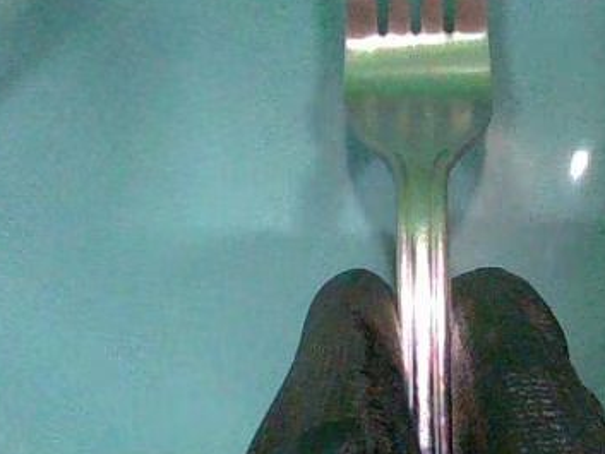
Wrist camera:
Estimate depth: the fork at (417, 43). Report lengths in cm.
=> 11 cm.
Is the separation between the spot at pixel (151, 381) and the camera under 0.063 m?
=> No.
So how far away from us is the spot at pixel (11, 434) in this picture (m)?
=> 0.12 m.
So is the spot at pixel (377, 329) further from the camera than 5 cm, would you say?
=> Yes.
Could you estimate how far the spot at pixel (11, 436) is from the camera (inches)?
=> 5 in.
